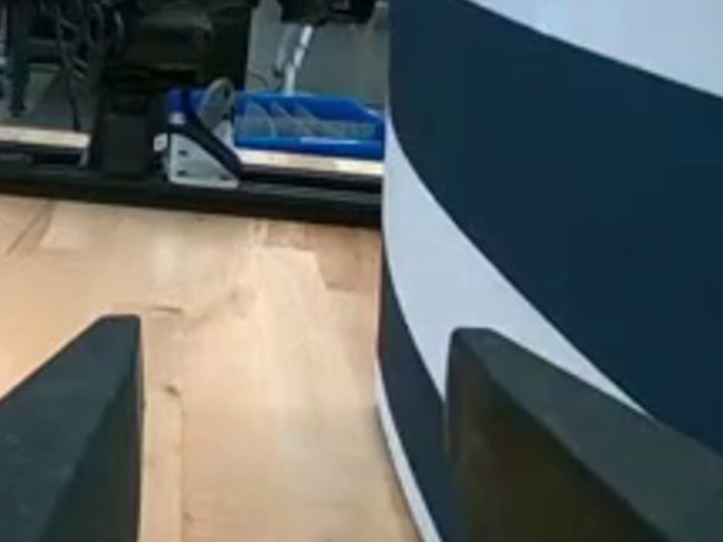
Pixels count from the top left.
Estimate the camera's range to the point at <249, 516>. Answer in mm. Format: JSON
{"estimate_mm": 434}

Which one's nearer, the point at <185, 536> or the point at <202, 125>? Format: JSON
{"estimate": "point at <185, 536>"}

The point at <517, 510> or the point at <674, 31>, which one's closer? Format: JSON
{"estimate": "point at <517, 510>"}

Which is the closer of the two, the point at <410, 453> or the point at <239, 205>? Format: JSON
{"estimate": "point at <410, 453>"}

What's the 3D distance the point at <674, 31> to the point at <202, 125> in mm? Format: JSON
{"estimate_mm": 639}

